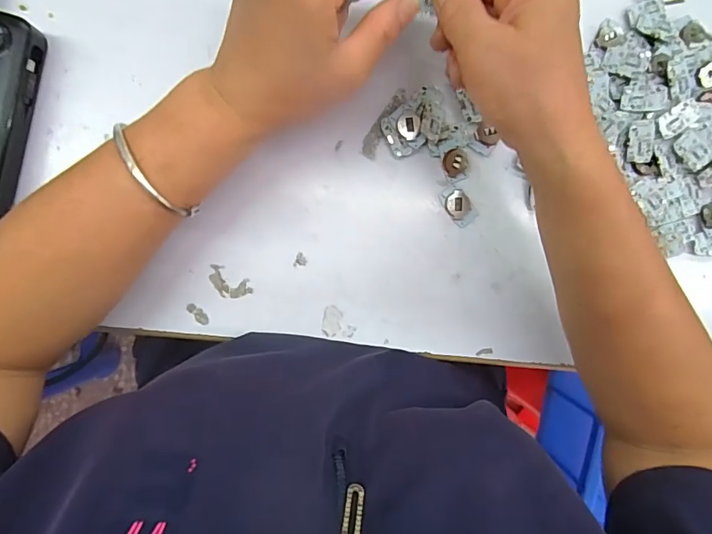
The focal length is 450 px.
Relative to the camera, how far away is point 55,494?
0.172 m

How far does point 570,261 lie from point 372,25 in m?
0.175

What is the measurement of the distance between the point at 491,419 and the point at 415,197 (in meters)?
0.160

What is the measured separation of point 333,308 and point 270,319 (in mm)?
46

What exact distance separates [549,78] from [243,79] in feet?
0.504

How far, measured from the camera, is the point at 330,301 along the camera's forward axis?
32.4 cm

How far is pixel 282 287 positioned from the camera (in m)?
0.319

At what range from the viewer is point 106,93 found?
29.6cm

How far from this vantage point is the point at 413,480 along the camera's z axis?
215 millimetres

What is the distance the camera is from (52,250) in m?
0.223

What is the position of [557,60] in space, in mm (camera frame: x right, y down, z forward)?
(98, -100, 216)

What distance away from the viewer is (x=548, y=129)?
8.79 inches

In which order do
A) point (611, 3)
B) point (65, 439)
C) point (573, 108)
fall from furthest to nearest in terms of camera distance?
point (611, 3)
point (573, 108)
point (65, 439)

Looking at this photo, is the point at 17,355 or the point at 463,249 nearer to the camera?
the point at 17,355

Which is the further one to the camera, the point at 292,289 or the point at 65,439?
the point at 292,289

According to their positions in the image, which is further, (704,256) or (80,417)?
(704,256)

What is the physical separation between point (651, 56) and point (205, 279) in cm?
35.9

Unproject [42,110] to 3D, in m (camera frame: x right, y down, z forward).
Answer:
(-0.206, -0.103, 0.293)

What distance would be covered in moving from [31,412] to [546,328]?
0.341 metres

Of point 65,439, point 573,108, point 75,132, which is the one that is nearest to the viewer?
point 65,439

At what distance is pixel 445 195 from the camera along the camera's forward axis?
327 millimetres

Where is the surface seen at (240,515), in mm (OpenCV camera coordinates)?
(-46, 98, 176)

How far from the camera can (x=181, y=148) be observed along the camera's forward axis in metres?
0.236
